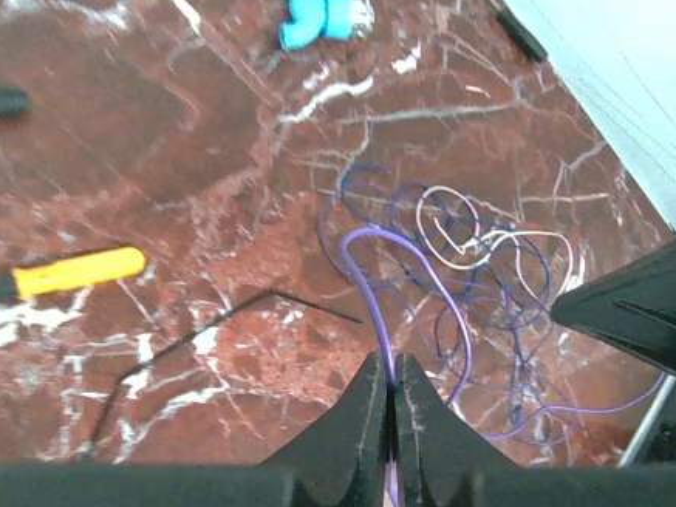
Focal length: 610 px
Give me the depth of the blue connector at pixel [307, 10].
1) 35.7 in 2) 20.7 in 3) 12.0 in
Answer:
2) 20.7 in
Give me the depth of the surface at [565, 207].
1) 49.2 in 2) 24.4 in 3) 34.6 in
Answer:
2) 24.4 in
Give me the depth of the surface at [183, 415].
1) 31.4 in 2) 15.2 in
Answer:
2) 15.2 in
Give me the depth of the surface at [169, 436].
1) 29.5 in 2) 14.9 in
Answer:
2) 14.9 in
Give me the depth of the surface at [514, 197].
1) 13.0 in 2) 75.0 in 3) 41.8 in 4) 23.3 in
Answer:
4) 23.3 in
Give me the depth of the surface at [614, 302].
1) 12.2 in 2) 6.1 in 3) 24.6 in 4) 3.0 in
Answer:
1) 12.2 in
